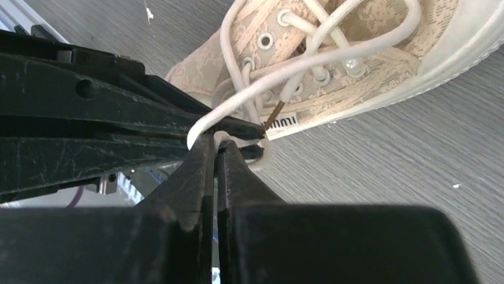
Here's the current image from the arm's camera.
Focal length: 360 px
Relative to my fingertips, how far to the side is the shoe? Answer in a sentence.
Answer:
My estimate is 0.072 meters right.
Distance the end effector must still advance to draw level with the shoe? Answer in a sentence.
Answer:
The shoe is 0.052 meters ahead.
